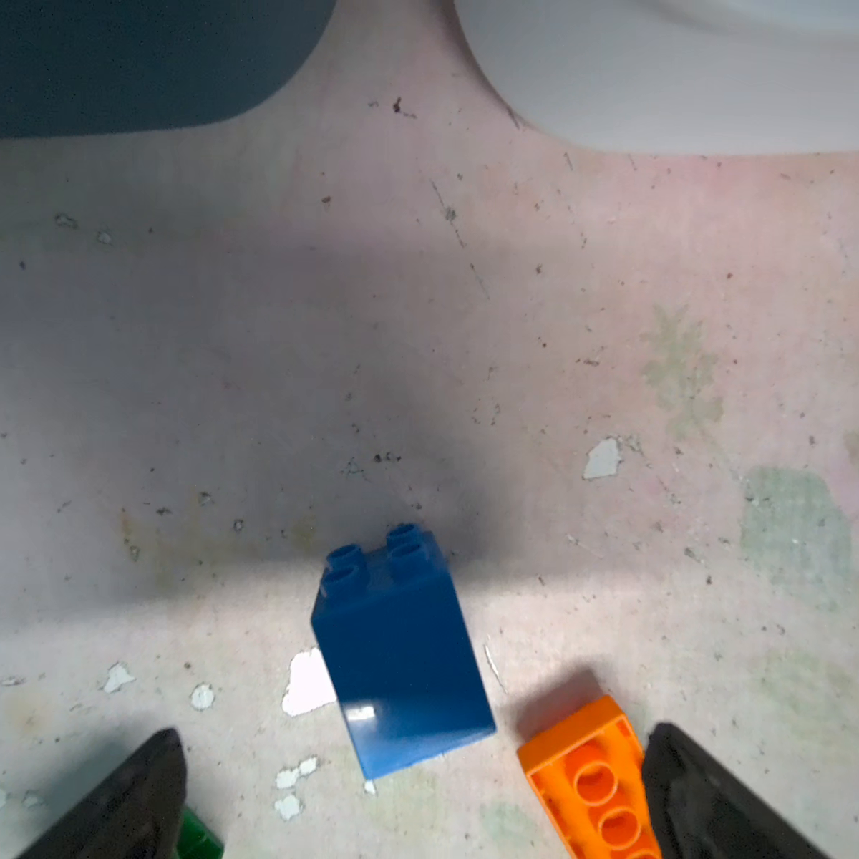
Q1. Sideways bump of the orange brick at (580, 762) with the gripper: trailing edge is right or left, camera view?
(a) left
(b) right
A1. (a)

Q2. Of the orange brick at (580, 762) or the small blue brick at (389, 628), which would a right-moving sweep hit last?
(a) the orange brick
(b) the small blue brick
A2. (a)

